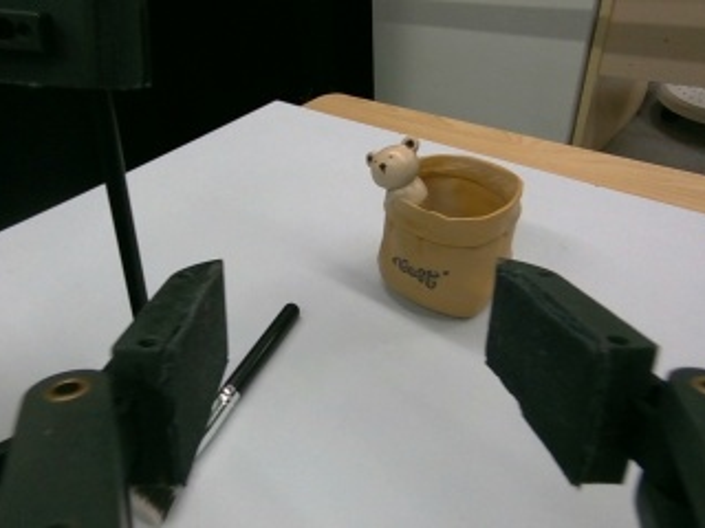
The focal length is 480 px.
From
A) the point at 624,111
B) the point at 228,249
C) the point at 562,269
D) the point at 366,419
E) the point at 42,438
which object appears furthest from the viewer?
the point at 624,111

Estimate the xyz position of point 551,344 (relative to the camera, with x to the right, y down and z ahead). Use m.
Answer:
(0.034, 0.014, 0.083)

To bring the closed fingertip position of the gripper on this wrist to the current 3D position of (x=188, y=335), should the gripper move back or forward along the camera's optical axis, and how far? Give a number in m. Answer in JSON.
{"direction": "back", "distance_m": 0.037}

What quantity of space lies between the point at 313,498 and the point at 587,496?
0.12m

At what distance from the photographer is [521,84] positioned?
1.44 metres

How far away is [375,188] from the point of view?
1.427ft

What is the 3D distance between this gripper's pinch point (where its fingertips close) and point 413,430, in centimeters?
15.9

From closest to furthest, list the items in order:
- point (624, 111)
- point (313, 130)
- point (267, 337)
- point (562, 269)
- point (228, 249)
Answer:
point (267, 337), point (562, 269), point (228, 249), point (313, 130), point (624, 111)

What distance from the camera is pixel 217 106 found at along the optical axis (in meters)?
1.18

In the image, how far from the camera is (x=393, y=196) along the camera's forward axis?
0.907 feet

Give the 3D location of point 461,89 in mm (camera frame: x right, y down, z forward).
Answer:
(342, -555, 1537)

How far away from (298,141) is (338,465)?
378 millimetres

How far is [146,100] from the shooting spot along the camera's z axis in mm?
1017

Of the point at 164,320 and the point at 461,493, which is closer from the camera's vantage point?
the point at 164,320

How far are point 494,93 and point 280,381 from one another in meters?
1.43

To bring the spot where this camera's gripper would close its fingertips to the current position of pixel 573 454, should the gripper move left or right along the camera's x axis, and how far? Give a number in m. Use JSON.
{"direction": "right", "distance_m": 0.035}

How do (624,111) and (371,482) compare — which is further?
(624,111)

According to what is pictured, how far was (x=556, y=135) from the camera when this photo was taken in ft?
4.84

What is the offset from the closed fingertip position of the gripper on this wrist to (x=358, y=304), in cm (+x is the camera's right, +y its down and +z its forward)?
(0.2, 2.1, 21.0)

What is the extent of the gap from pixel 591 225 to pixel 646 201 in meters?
0.06

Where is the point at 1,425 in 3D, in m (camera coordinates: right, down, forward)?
(-0.207, 0.095, 0.265)

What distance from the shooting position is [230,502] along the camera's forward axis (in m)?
0.22

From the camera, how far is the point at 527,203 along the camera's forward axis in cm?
39.5

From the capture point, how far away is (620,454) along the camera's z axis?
76 mm

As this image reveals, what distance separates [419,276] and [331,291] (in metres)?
0.07

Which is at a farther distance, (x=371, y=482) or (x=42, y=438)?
(x=371, y=482)
